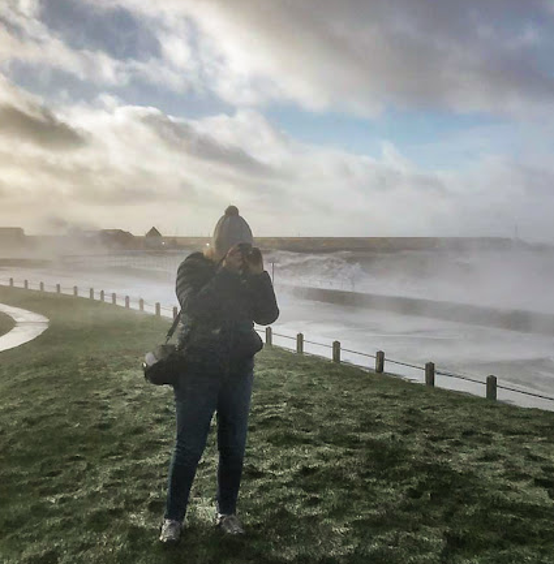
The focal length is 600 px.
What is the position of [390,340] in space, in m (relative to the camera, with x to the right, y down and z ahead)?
(5.33, 2.74, 27.87)

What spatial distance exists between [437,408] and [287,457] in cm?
405

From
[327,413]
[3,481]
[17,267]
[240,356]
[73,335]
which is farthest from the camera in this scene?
[17,267]

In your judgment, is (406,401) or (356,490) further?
(406,401)

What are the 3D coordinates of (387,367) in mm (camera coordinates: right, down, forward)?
(3660, 2827, 19654)

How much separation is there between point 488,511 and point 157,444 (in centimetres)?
419

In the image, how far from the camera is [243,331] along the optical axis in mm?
4361

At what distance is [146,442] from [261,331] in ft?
52.7

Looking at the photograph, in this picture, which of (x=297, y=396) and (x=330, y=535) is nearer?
(x=330, y=535)

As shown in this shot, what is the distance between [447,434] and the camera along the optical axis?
331 inches

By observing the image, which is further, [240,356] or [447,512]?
[447,512]

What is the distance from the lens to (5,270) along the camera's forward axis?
73.0 m

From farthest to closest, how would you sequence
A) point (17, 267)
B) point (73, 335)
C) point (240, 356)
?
point (17, 267) > point (73, 335) > point (240, 356)

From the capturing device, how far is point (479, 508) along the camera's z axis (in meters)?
5.58

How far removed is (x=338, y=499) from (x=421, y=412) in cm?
438

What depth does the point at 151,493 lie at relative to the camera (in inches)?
241

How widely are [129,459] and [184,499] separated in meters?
2.82

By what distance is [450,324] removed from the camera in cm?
3600

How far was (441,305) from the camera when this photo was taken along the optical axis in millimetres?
42249

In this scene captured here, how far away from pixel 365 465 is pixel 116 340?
12.9 meters

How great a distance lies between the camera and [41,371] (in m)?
13.5

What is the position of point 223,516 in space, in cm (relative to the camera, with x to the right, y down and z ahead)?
(-42, 189, 495)

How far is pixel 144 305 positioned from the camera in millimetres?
29979
